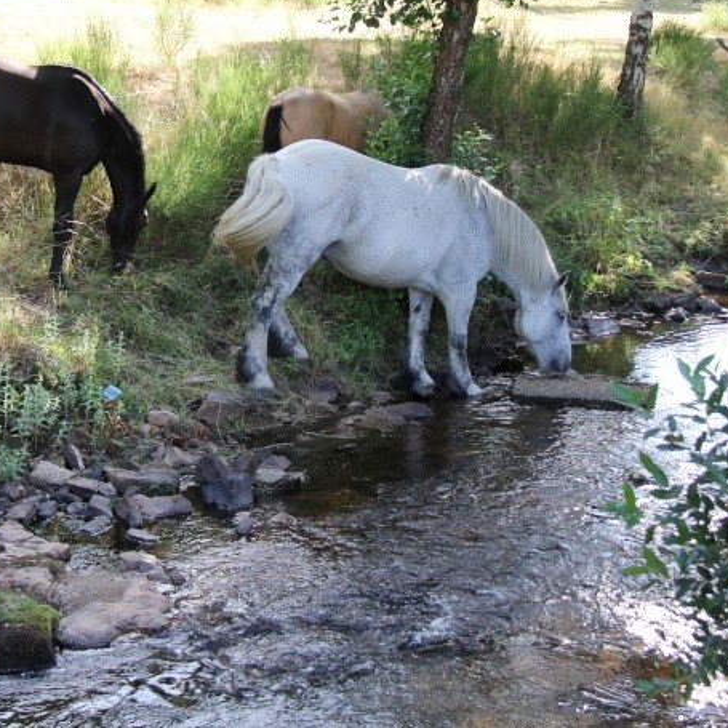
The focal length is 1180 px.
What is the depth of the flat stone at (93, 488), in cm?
671.9
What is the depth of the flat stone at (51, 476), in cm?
679.3
